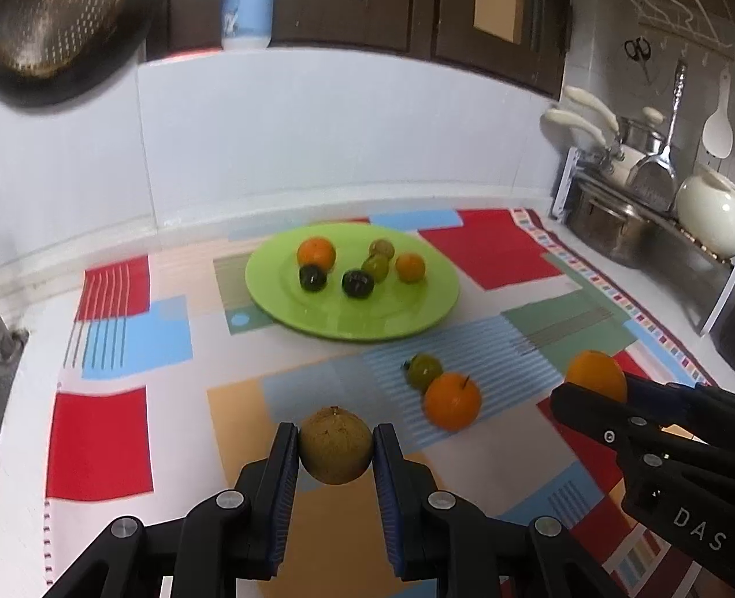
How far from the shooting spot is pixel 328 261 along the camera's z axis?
0.364 metres

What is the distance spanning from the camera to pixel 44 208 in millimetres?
278

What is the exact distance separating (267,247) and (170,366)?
18.0 centimetres

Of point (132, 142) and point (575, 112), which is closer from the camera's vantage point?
point (132, 142)

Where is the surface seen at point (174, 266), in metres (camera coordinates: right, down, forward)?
(-0.221, -0.043, 0.367)

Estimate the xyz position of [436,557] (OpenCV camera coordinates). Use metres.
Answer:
(0.016, 0.055, 0.061)

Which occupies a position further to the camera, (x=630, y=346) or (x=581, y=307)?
(x=581, y=307)

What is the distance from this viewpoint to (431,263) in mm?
401

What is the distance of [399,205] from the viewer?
19.92 inches

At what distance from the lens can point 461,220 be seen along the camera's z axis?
540mm

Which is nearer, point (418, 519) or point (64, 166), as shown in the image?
point (418, 519)

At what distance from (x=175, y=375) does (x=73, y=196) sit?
26.7cm

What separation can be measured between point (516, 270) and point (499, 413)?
0.834 ft

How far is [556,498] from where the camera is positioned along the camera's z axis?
194 millimetres

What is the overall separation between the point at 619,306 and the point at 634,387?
1.224ft

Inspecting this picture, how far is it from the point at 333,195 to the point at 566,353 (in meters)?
0.344

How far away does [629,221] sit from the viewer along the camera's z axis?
50.9 centimetres

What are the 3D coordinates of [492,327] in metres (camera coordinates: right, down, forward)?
(0.126, 0.026, 0.343)

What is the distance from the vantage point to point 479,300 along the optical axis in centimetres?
38.1

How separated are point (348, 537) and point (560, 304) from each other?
0.367m

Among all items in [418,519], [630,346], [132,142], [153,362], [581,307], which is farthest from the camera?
[581,307]

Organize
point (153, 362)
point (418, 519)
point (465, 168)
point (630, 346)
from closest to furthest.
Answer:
point (418, 519) → point (153, 362) → point (630, 346) → point (465, 168)

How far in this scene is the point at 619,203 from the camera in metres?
0.511
